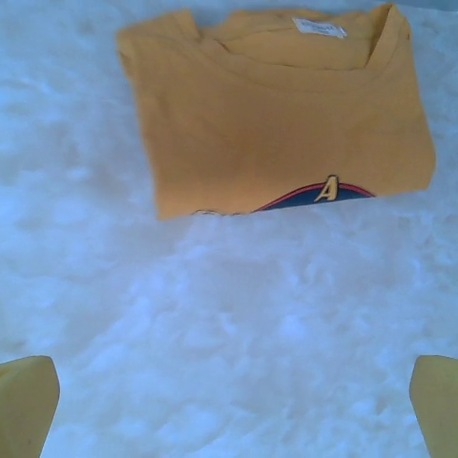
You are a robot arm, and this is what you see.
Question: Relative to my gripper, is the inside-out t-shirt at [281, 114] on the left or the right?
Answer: right

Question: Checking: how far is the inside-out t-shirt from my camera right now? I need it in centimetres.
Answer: 27.0 cm

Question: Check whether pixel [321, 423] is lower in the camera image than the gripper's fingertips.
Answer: yes

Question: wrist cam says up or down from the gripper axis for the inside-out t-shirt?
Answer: up

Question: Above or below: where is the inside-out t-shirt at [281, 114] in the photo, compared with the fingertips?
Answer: above

